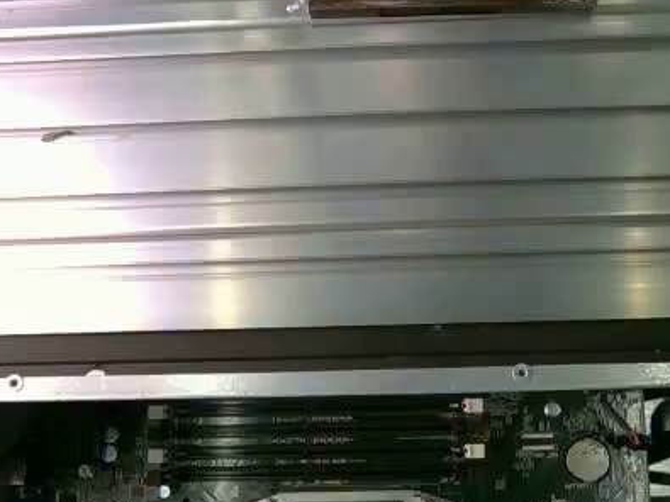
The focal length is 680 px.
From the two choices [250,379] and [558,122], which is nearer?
[250,379]

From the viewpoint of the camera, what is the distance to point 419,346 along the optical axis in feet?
0.58

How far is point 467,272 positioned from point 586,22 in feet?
0.51

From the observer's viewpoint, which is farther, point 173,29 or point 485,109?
point 173,29

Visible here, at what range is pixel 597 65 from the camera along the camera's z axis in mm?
373

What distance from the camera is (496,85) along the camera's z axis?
37.8cm

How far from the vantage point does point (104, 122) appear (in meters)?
0.40

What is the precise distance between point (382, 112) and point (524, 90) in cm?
8.0

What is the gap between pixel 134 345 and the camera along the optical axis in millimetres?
184

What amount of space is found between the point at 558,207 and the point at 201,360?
24.4 cm

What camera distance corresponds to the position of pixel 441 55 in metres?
0.38

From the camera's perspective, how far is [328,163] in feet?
1.24

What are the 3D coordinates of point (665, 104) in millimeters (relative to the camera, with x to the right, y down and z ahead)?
(181, -80, 365)

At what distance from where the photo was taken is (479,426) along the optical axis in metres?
0.30

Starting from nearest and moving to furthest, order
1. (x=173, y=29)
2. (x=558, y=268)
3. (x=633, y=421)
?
(x=633, y=421)
(x=558, y=268)
(x=173, y=29)

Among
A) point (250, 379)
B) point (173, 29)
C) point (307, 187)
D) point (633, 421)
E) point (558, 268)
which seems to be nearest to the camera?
point (250, 379)

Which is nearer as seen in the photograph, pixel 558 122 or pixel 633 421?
pixel 633 421

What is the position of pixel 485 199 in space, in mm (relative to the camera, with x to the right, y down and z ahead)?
(82, -28, 366)

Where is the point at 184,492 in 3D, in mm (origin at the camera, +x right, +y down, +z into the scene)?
(-73, 117, 319)

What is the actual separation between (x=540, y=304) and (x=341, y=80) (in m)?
0.17

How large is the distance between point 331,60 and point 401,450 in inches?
8.60

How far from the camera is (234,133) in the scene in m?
0.39

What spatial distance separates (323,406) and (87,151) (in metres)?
0.20
